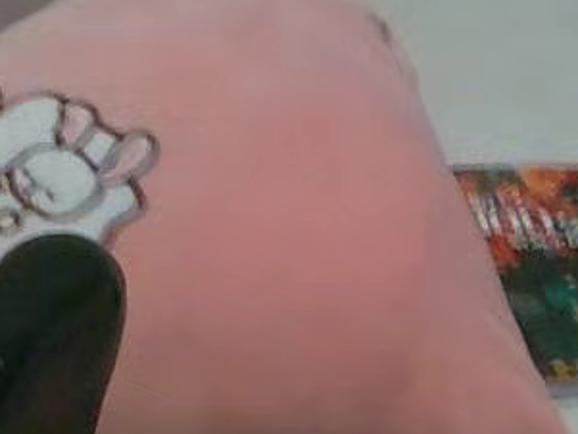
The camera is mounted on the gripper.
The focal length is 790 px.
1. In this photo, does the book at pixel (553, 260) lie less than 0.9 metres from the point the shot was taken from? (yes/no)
Yes.
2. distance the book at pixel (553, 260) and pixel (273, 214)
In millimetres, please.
226 millimetres.
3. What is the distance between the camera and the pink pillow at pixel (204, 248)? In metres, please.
0.231 metres.
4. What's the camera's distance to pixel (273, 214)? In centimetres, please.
24.6 centimetres.
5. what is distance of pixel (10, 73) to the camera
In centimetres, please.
28.8 centimetres.
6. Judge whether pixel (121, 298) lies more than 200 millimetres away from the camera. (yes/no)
No.
